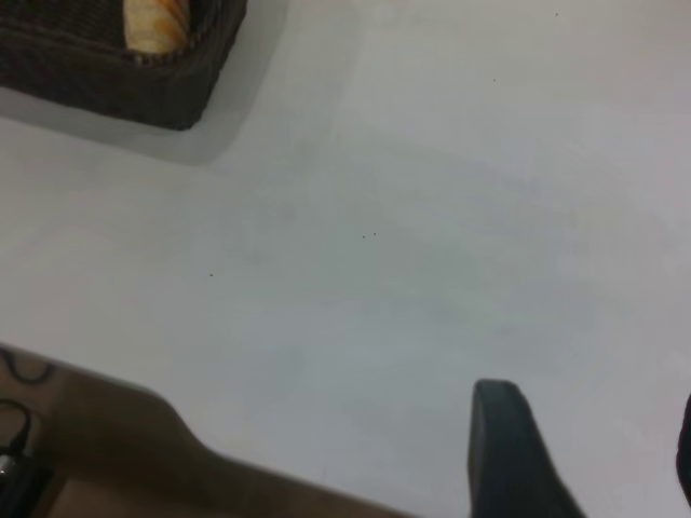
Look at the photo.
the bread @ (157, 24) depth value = 46 centimetres
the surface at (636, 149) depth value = 52 centimetres
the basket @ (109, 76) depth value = 45 centimetres
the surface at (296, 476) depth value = 41 centimetres
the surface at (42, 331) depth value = 44 centimetres
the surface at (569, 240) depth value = 48 centimetres
